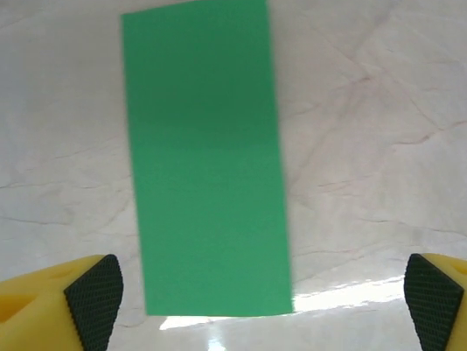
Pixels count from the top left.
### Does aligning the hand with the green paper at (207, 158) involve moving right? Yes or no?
no

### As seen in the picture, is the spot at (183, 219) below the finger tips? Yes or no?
no

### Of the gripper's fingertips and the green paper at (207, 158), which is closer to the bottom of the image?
the gripper's fingertips

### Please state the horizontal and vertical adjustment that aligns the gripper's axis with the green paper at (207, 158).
left 3.3 cm, then down 3.2 cm

